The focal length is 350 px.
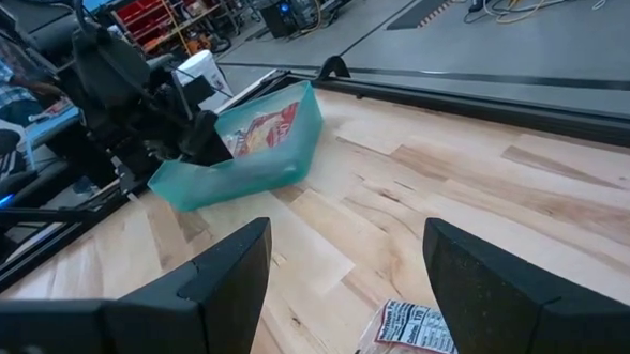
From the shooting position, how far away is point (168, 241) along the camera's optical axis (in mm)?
515

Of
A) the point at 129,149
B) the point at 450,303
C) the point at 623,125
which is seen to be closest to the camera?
the point at 450,303

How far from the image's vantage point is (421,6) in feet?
12.35

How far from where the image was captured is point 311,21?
4.94 meters

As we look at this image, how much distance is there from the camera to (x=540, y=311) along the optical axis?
0.192 feet

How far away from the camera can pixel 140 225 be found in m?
0.60

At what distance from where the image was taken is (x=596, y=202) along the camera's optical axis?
270 mm

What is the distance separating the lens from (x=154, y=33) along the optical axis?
4.98m

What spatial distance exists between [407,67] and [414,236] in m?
2.73

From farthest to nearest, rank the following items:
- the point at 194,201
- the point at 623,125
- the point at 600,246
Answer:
the point at 194,201
the point at 623,125
the point at 600,246

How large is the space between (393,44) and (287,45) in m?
2.16

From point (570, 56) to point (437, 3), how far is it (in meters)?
1.99

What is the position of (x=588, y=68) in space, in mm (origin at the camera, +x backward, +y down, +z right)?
(-1832, -578, 1462)

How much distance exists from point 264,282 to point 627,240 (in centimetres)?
27.4

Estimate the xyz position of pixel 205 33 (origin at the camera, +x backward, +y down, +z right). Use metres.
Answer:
(-5.396, -2.228, -1.705)

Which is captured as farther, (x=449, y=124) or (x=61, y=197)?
(x=61, y=197)

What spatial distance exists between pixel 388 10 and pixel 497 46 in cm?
212.0

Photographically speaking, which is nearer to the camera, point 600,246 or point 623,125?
point 600,246

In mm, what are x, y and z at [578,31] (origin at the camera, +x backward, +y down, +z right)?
(-2144, -911, 1644)

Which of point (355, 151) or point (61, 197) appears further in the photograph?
point (61, 197)

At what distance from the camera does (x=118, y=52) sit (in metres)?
0.37

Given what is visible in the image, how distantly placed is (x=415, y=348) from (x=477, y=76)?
238.2cm

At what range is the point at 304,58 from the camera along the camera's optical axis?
420.7cm
